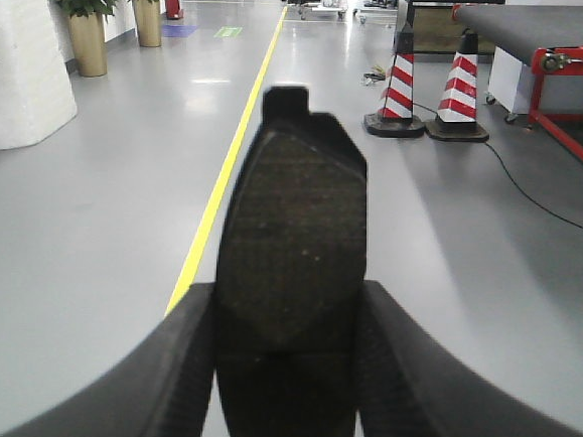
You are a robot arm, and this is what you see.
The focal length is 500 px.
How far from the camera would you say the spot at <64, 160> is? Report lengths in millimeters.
around 2760 millimeters
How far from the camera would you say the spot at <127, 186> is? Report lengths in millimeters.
around 2479 millimeters
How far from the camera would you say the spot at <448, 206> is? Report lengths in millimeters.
around 2357 millimeters
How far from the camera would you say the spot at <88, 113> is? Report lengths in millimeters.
around 3461 millimeters
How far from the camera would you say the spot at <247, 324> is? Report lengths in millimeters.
around 118 millimeters
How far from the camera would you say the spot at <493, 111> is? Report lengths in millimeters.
around 3578 millimeters
